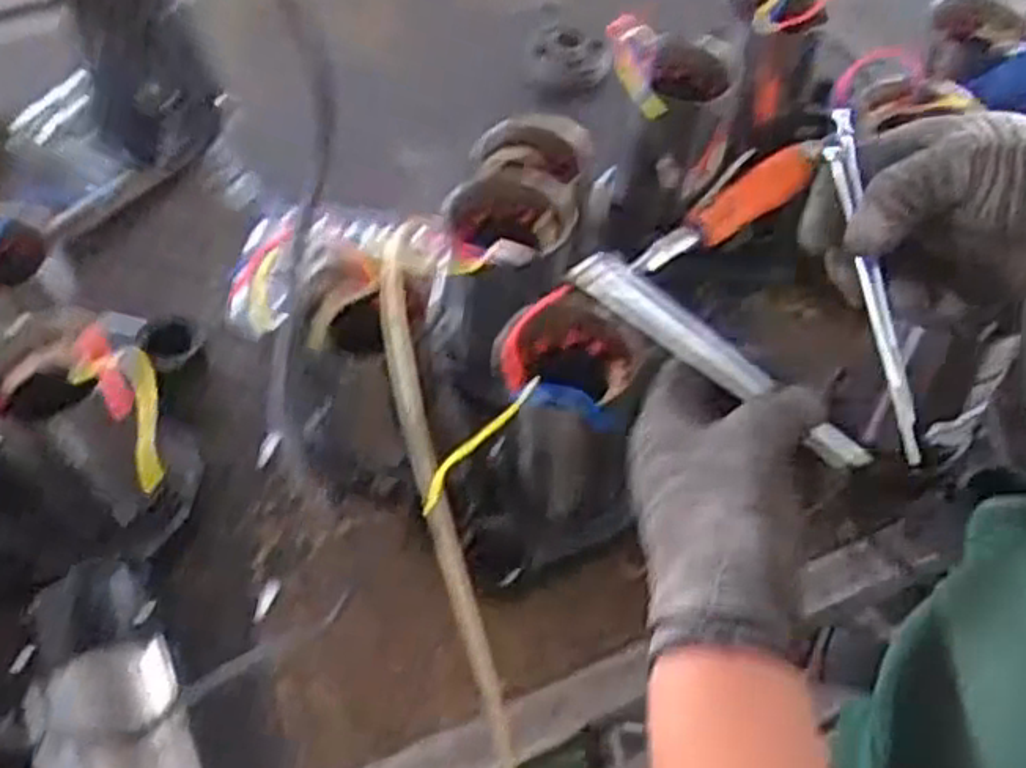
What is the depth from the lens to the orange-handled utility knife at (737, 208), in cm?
87.4
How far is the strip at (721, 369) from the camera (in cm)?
46.5
